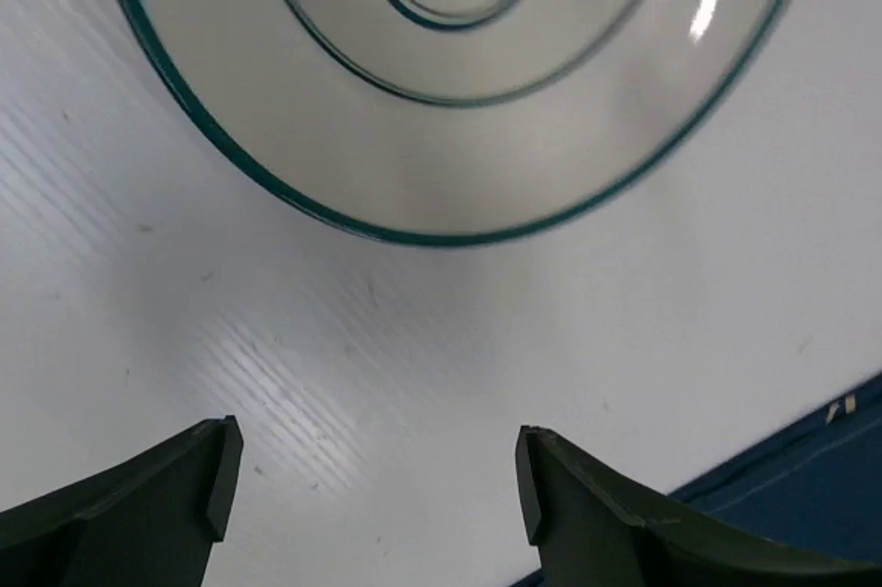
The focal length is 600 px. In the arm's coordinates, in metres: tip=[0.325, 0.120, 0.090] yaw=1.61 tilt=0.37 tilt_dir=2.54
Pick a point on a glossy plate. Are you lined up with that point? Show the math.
Glossy plate: at (426, 122)
Going straight down, the gripper lands at: (334, 302)
Gap right in the image ≈ 0.031 m
Gap up in the image ≈ 0.060 m
Image right, in the arm's axes = (cos(yaw), sin(yaw)) = (cos(1.61), sin(1.61)) = (-0.039, 0.999)
Image up, in the arm's axes = (-sin(yaw), cos(yaw)) = (-0.999, -0.039)
Move = gap right × image right + gap up × image up = 0.031 × (-0.039, 0.999) + 0.060 × (-0.999, -0.039) = (-0.061, 0.029) m
Goal = tip + move = (0.325, 0.120) + (-0.061, 0.029) = (0.264, 0.149) m
Distance to move = √((-0.061)² + 0.029²) = 0.068 m
Lined up (within 0.02 m)? 0.068 ≥ 0.02, so no
